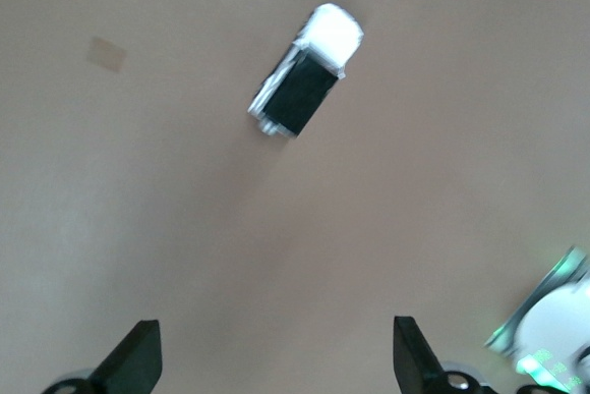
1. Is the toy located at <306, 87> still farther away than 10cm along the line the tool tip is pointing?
Yes
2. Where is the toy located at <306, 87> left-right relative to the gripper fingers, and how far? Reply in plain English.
I need to move sideways to line up with the toy located at <306, 87>, and the move is 0.012m right.
